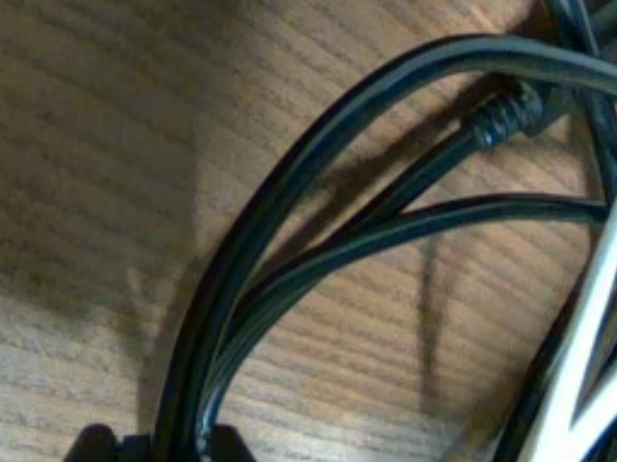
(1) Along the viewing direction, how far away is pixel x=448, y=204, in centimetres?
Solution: 13.5
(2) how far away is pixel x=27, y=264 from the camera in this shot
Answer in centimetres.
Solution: 9.6
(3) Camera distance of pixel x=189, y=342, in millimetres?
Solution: 99
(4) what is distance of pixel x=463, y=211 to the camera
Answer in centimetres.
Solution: 13.6
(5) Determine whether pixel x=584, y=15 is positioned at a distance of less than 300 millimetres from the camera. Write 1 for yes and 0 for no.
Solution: 1
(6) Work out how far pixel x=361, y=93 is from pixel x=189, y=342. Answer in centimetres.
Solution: 4.1
